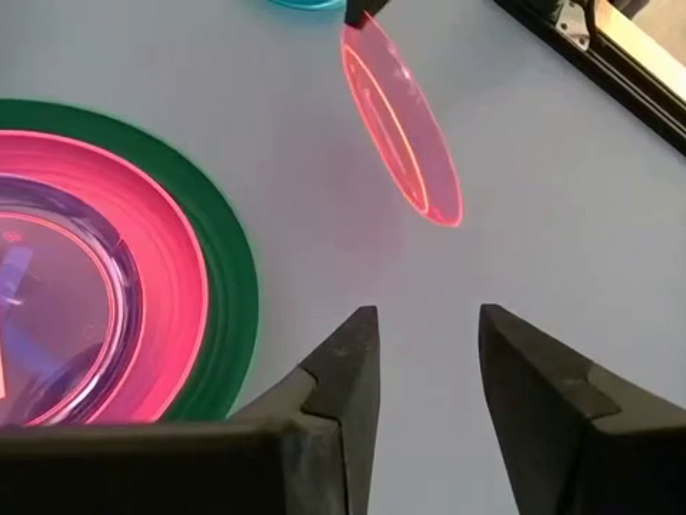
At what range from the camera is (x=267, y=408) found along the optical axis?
0.210ft

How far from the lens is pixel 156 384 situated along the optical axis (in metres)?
0.266

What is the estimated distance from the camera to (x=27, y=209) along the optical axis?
11.09 inches

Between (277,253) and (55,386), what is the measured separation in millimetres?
162

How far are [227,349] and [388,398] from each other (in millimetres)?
123

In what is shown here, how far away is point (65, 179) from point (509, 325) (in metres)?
0.285

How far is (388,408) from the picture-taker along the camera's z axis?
343mm

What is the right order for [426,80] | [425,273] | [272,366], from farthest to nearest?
1. [426,80]
2. [425,273]
3. [272,366]

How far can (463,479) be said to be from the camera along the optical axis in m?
0.342

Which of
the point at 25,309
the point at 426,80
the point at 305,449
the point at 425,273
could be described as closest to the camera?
the point at 305,449

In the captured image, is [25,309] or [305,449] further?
[25,309]

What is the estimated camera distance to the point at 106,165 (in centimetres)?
29.3

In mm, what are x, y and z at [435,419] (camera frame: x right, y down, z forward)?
(71, 124, 352)

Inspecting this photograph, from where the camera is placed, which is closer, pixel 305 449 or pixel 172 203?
pixel 305 449

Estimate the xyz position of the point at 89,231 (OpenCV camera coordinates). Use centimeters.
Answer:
(-15.1, -1.6, 28.9)

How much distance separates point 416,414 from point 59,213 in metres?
0.272

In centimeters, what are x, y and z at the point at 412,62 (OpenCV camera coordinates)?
(7.5, -21.0, 49.7)

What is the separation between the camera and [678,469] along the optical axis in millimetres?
41

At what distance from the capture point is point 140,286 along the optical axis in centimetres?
28.8

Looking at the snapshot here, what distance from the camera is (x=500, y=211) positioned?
457 mm

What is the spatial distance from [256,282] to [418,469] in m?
0.177

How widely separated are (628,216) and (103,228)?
1.755 feet

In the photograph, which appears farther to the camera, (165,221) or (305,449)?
(165,221)
